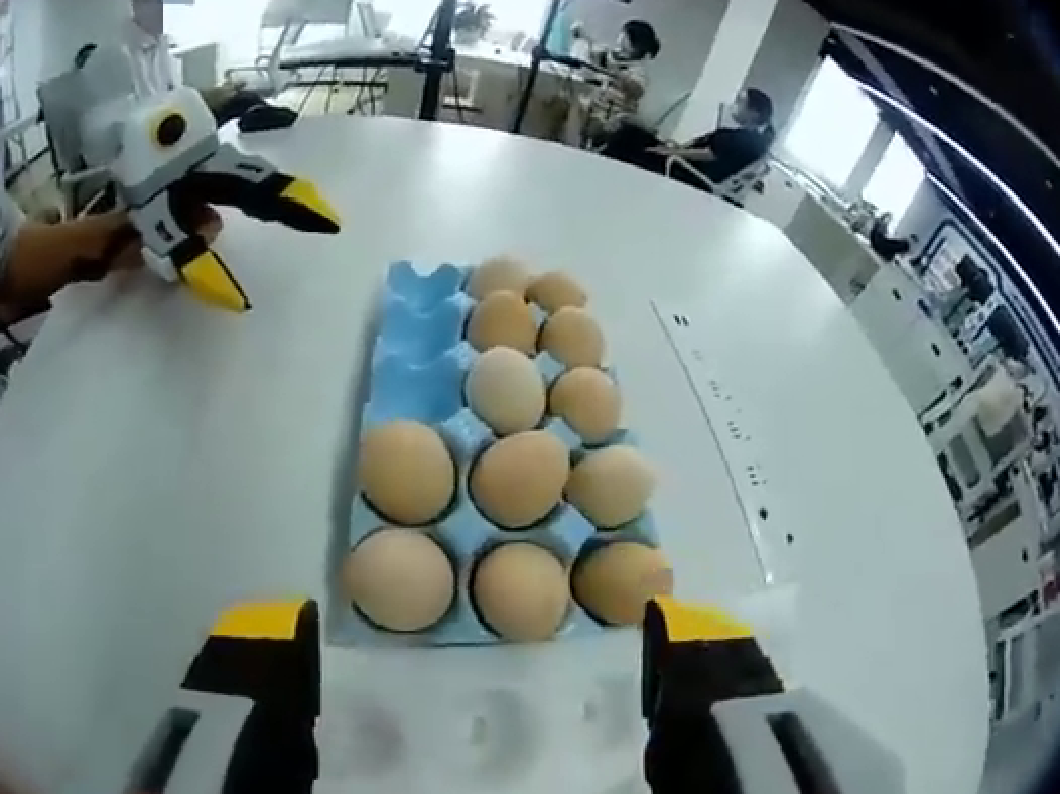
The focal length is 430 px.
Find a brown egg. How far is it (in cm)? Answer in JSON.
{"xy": [518, 474], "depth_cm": 18.5}
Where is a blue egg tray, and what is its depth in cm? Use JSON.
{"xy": [424, 357], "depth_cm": 24.1}
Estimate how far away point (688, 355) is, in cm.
34.7
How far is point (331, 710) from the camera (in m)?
0.121
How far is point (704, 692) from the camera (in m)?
0.062
